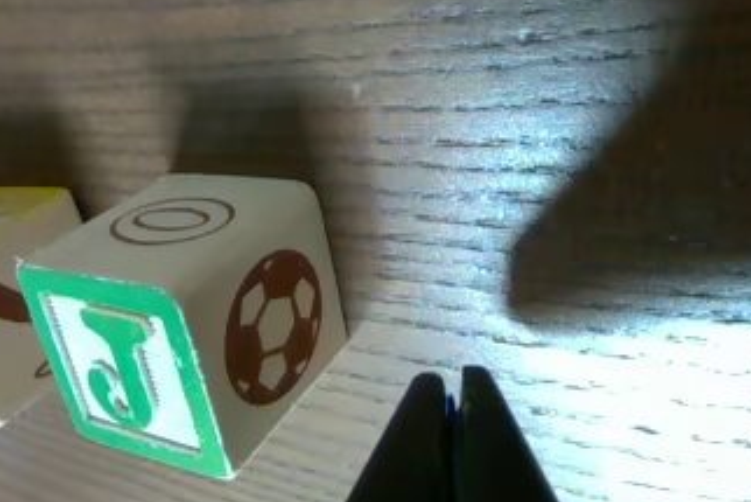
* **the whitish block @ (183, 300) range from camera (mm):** 89
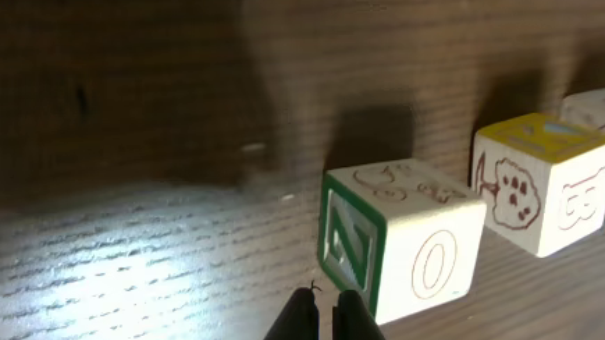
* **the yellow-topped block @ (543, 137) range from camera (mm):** 134
